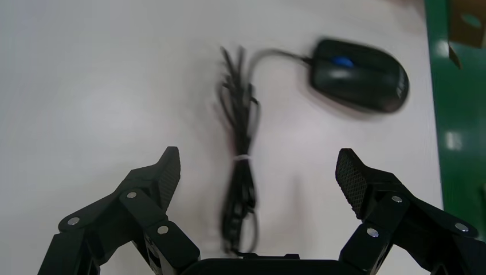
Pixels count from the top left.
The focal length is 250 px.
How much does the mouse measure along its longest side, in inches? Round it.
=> ~4 in
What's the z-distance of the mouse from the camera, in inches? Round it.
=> ~9 in
